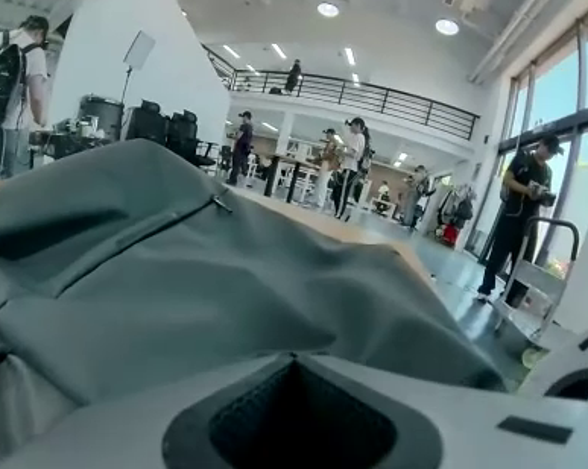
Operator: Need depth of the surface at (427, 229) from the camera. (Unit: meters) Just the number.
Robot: 5.52
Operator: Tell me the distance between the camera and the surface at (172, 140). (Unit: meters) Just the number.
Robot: 3.26
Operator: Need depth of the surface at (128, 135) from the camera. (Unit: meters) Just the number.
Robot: 2.79
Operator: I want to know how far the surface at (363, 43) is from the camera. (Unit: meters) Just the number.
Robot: 5.11
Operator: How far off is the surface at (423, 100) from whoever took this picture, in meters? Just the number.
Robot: 5.20
